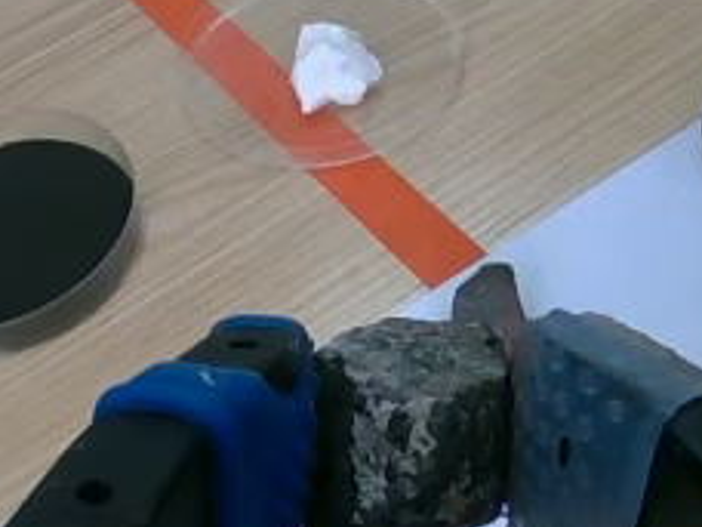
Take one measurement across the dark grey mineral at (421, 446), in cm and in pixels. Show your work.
Actual size ≈ 2.4 cm
Opposite edges: (315, 446), (509, 446)
Size in pixels = 509 − 315 = 194 px
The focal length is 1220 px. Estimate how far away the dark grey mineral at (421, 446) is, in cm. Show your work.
Distance = focal length × actual size ÷ size in pixels = 1220 × 2.4 ÷ 194 = 15.1 cm
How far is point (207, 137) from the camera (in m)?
0.385
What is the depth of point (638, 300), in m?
0.324
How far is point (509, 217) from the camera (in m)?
0.349
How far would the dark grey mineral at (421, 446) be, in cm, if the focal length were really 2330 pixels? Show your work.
Distance = focal length × actual size ÷ size in pixels = 2330 × 2.4 ÷ 194 = 28.8 cm
